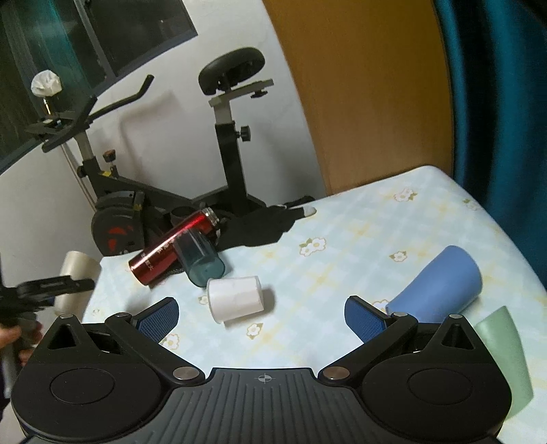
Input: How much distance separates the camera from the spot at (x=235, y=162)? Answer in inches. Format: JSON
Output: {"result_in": 31.6}
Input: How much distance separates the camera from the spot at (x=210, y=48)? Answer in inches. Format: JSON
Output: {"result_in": 30.4}
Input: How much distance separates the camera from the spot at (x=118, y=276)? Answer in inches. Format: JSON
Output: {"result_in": 21.2}
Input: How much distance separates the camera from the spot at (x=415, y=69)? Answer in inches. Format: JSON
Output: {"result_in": 12.7}
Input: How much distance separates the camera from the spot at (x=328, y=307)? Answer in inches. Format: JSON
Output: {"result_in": 12.1}
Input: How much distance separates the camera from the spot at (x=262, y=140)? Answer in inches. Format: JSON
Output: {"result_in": 40.8}
